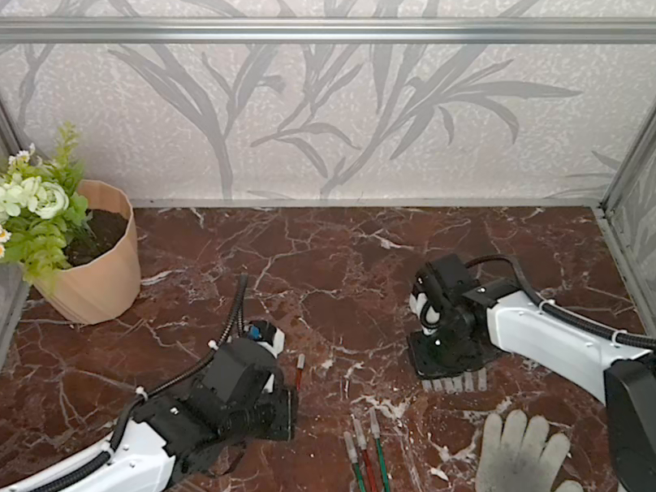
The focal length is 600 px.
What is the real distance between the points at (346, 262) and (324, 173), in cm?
20.2
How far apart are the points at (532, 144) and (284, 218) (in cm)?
50.9
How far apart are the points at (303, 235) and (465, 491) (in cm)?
55.0
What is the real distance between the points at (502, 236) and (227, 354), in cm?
74.0
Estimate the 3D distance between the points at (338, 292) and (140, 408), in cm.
55.4
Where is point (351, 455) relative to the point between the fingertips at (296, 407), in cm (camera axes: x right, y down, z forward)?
8.1, 8.7, 5.7
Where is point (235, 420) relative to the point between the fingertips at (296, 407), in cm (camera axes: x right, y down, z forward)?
-6.8, -2.6, -16.3
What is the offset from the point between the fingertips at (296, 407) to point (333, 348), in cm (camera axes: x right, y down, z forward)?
6.1, -5.4, 18.2
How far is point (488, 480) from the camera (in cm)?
87.1
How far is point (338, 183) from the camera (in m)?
1.240
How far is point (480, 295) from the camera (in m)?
0.703
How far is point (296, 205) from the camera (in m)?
1.246
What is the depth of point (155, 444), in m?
0.566
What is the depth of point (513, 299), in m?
0.677
